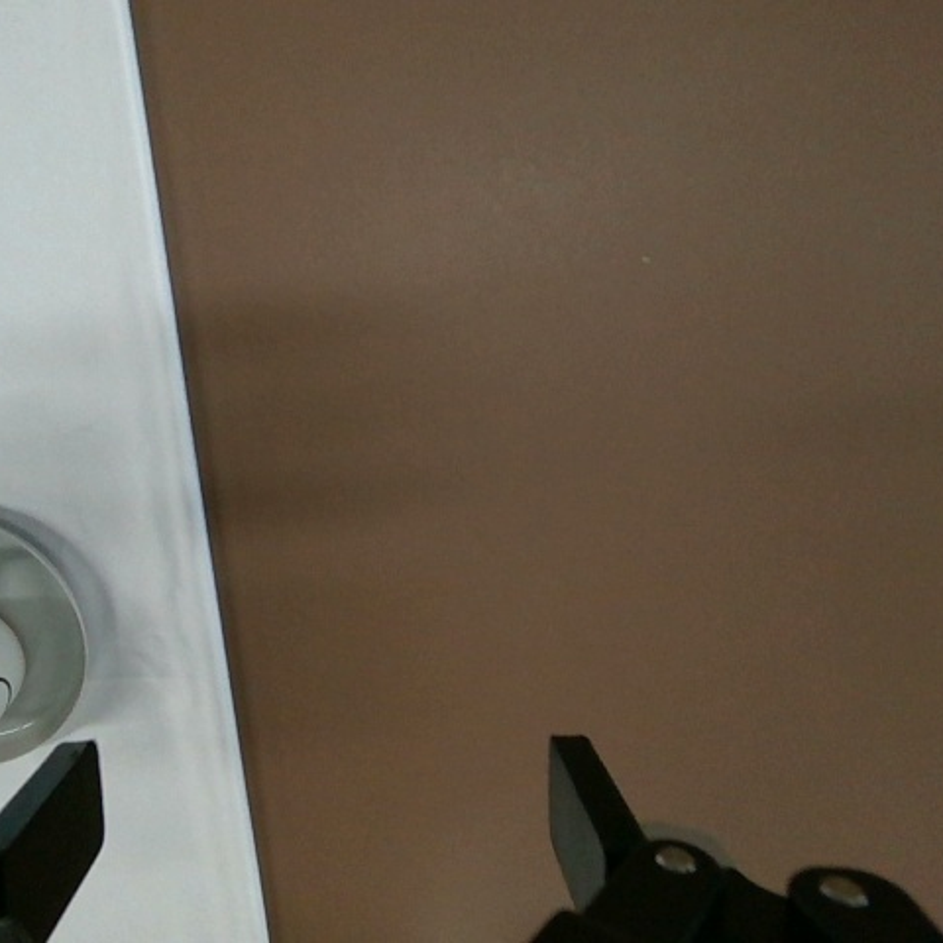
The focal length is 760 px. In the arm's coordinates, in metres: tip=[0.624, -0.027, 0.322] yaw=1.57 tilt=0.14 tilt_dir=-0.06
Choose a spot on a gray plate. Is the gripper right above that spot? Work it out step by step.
Gray plate: pixel (10, 578)
Spot straight below the gripper: (357, 440)
Error right in the image ≈ -0.228 m
Error up in the image ≈ -0.088 m
Image right, in the arm's axes = (cos(yaw), sin(yaw)) = (cos(1.57), sin(1.57)) = (0.001, 1.000)
Image up, in the arm's axes = (-sin(yaw), cos(yaw)) = (-1.000, 0.001)
Move = error right × image right + error up × image up = -0.228 × (0.001, 1.000) + (-0.088) × (-1.000, 0.001) = (0.088, -0.228) m
New position = tip + move = (0.624, -0.027) + (0.088, -0.228) = (0.712, -0.255) m
Distance to move = √(0.088² + (-0.228)²) = 0.244 m
Lined up (within 0.02 m)? 0.244 ≥ 0.02, so no
